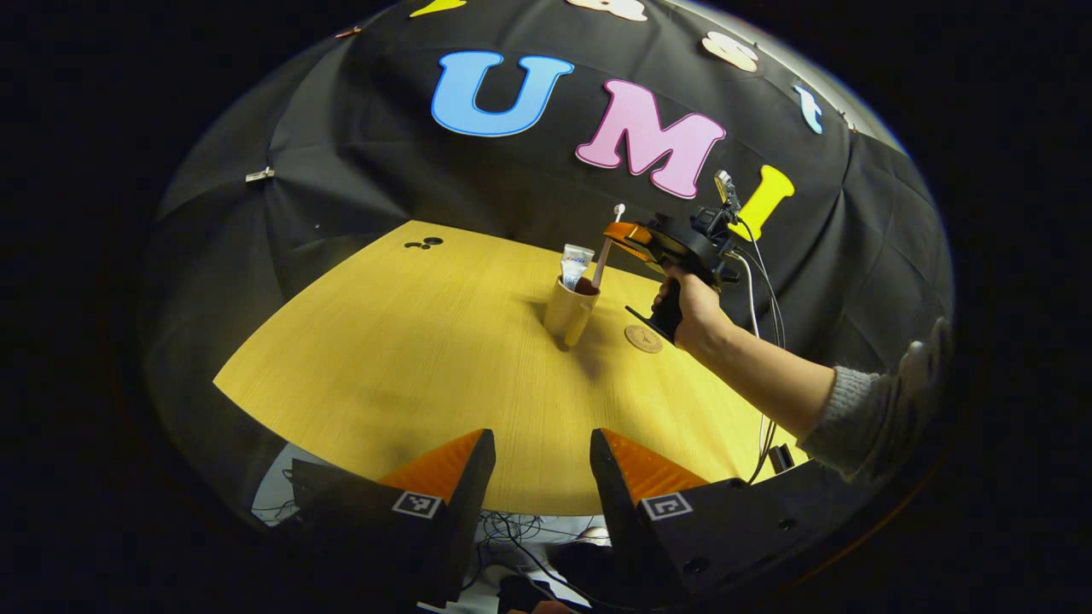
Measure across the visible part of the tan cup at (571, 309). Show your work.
Physical size ≈ 7.7 cm
Edge pixels: (548, 300), (589, 317)
Apparent size = √((589 - 548)² + (317 - 300)²) = 44 px
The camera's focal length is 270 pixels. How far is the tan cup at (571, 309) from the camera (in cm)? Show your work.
Distance from the camera = focal length × physical size / apparent size = 270 × 7.7 / 44 = 47.2 cm
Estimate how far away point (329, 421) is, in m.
0.220
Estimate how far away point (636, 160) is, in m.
0.557
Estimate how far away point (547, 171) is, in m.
0.606
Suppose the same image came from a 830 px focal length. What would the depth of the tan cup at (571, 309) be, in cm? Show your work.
Distance from the camera = focal length × physical size / apparent size = 830 × 7.7 / 44 = 145.2 cm
